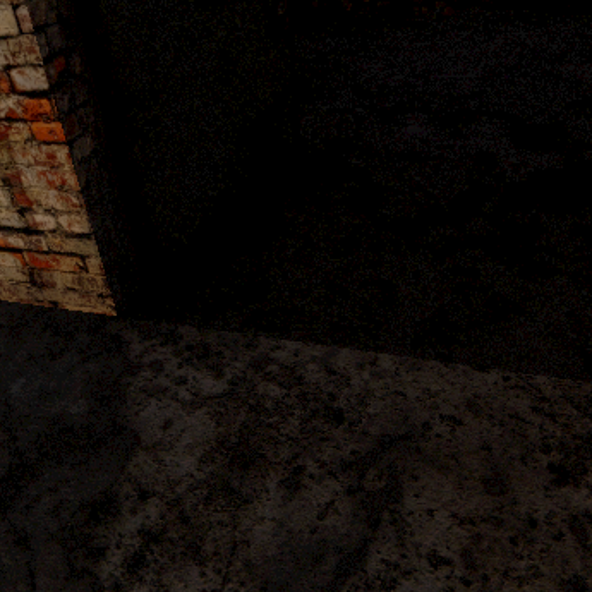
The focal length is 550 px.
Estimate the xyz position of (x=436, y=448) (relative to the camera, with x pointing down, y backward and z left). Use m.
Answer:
(0.44, -1.73, -0.40)

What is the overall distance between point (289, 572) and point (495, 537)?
1.74ft

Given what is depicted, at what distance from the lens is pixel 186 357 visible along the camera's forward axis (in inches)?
82.5

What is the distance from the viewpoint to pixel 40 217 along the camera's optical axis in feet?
6.84

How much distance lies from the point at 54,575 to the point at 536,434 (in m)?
1.41

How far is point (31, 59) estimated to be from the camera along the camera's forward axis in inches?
65.9

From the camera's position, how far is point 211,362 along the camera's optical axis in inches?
81.3

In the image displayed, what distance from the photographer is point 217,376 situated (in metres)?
2.01

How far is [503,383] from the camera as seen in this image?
1928 millimetres

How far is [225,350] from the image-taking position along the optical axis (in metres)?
2.12

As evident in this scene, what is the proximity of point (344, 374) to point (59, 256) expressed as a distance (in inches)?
49.0

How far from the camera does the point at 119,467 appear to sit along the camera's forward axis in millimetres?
1714

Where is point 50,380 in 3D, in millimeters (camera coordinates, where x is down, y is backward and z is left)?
(310, -2030, 936)

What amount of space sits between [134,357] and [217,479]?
0.66 m

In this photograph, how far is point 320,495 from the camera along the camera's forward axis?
1.62 m

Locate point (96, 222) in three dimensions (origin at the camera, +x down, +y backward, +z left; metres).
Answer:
(-0.30, -2.08, 0.79)
